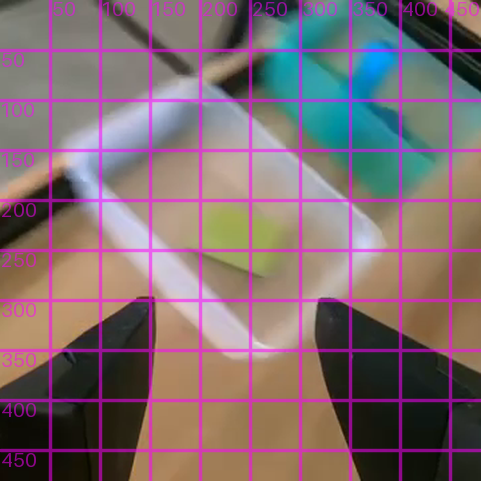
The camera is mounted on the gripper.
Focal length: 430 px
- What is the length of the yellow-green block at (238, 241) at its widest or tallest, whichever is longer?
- 6.3 cm
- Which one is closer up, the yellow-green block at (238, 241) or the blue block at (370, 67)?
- the yellow-green block
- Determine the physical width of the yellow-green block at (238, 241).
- 4.4 cm
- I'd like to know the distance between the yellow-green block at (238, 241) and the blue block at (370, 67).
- 22.5 cm
